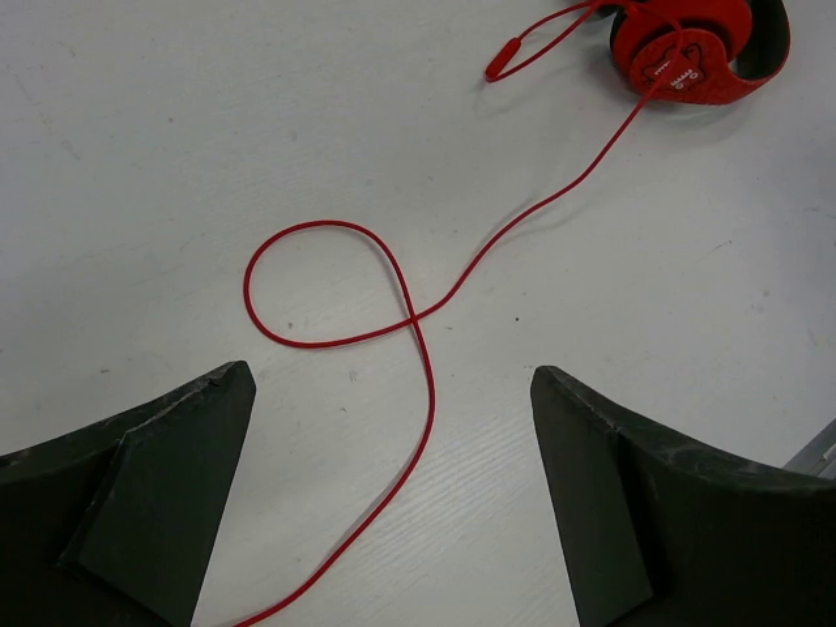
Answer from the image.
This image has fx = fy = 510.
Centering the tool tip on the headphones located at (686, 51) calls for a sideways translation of 0.191m right.
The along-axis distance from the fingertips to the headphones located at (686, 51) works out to 0.275m.
